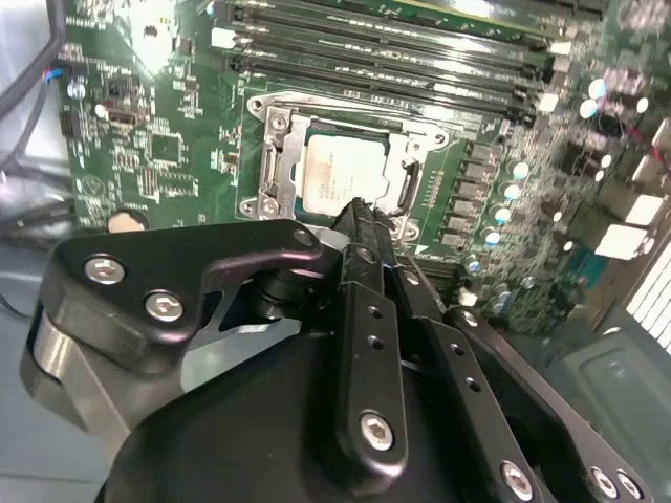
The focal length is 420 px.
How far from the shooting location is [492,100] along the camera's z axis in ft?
0.67

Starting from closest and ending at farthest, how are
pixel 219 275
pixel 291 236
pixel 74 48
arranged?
pixel 219 275 < pixel 291 236 < pixel 74 48

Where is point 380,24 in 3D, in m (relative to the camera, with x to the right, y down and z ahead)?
(0.021, -0.101, 0.185)

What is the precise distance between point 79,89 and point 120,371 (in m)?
0.19

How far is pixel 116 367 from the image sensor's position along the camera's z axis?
67mm

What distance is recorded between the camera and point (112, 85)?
0.641 feet

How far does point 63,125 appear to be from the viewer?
8.02 inches

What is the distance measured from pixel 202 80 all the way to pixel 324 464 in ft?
0.62

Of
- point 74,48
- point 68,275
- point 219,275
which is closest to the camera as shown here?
point 68,275

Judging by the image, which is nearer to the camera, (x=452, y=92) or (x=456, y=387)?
(x=456, y=387)

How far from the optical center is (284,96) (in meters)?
0.20

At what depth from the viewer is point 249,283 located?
108 mm

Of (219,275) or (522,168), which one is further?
(522,168)

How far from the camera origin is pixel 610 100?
0.20m

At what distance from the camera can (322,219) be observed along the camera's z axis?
0.761ft

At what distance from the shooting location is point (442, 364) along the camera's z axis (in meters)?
0.09

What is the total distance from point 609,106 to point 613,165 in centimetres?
3.2

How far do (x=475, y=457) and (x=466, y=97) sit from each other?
0.18 meters

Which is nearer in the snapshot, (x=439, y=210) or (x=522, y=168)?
(x=522, y=168)

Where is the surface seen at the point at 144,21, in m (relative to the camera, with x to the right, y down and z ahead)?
(-0.086, -0.103, 0.186)

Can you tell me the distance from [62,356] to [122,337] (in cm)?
1.4

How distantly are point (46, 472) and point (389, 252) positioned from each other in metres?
0.15

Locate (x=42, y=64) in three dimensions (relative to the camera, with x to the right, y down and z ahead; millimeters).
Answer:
(-121, -77, 171)
